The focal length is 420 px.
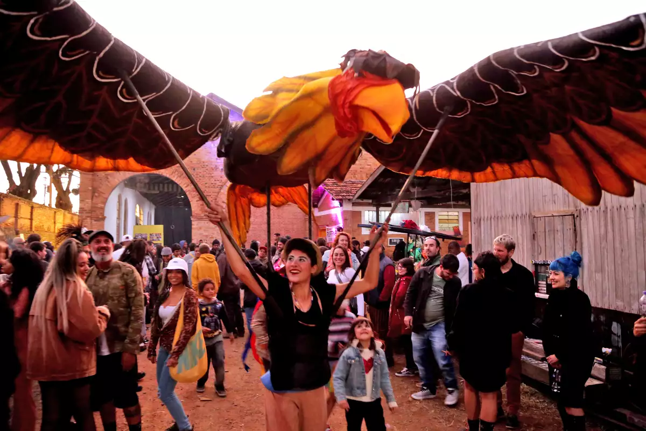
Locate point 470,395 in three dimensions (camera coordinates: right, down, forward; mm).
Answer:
(1125, 1366, 3172)

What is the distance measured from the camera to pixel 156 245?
12.8m

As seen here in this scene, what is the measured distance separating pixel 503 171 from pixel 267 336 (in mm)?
1964

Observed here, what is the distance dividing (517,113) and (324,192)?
345cm

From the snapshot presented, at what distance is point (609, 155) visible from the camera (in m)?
2.30

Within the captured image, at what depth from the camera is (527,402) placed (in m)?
4.32

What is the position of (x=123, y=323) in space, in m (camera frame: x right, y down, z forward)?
(-1.44, 0.78, 3.00)

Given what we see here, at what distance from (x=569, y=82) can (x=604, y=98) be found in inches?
8.9

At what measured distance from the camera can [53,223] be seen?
15.1 metres

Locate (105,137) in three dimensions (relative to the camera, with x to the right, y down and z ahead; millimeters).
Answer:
(-1179, -424, 2256)

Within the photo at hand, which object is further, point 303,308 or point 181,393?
point 181,393

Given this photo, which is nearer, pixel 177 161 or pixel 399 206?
pixel 177 161

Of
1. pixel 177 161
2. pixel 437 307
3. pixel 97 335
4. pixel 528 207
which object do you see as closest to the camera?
pixel 177 161

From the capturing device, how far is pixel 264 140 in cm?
190

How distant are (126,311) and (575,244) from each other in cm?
458

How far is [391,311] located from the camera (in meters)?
5.48

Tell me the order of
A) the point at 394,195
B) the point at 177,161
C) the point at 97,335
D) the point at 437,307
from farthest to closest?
1. the point at 394,195
2. the point at 437,307
3. the point at 97,335
4. the point at 177,161

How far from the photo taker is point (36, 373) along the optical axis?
2502 millimetres

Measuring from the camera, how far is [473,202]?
6.40 m

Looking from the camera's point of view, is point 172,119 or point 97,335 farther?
point 97,335

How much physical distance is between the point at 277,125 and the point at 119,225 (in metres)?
18.2

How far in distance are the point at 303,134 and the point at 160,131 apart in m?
0.64

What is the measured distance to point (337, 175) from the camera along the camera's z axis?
212cm
